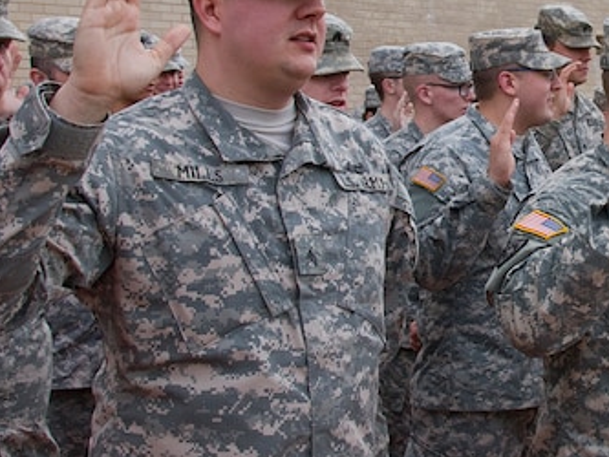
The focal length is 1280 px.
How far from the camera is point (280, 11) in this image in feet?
8.49

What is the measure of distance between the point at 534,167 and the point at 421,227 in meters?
0.75

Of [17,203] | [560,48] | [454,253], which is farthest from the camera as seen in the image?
[560,48]

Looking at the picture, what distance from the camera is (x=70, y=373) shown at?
190 inches

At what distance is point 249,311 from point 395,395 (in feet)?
11.1

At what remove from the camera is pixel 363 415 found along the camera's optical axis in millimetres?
2636

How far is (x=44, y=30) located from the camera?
19.4ft

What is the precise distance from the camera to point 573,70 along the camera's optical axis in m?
6.07

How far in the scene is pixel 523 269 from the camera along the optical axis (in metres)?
3.01

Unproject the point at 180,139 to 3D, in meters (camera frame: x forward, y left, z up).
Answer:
(2.56, 0.24, 0.17)

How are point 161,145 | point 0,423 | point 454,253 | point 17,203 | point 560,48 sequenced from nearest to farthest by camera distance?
point 17,203
point 161,145
point 0,423
point 454,253
point 560,48

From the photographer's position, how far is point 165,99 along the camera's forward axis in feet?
8.70

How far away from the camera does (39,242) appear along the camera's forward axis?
7.17 feet

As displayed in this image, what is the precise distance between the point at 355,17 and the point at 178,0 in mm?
2014

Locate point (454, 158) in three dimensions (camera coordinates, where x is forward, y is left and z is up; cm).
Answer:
(459, -54, 25)

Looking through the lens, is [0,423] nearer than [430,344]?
Yes

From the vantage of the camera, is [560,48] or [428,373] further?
[560,48]

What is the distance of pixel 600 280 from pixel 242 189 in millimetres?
863

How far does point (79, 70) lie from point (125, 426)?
0.72 meters

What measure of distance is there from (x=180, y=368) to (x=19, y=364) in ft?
2.91

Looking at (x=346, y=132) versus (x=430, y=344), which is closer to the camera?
(x=346, y=132)

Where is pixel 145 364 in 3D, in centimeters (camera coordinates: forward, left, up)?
(249, 30, -26)

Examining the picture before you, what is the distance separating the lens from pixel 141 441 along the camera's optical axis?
2495mm
